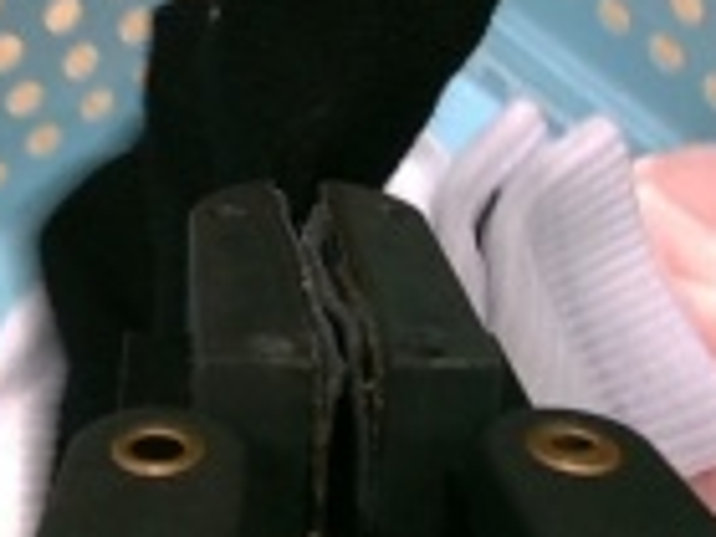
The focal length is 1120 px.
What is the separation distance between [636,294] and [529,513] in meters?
0.15

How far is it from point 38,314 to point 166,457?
164mm

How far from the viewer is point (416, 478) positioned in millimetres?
80

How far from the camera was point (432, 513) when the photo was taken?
0.08m

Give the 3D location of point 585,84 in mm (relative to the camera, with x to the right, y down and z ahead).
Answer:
(53, -45, 276)

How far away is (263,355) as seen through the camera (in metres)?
0.08

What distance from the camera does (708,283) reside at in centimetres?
23.4

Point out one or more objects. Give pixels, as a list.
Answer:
- black sock (319, 53)

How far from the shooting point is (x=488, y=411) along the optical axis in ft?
0.26

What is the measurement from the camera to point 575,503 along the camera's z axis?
0.07 metres

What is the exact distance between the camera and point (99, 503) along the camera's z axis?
2.55 inches

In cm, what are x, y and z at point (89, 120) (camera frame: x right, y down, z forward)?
(-6.3, -3.4, 25.1)

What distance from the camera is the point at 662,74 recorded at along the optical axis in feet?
0.85
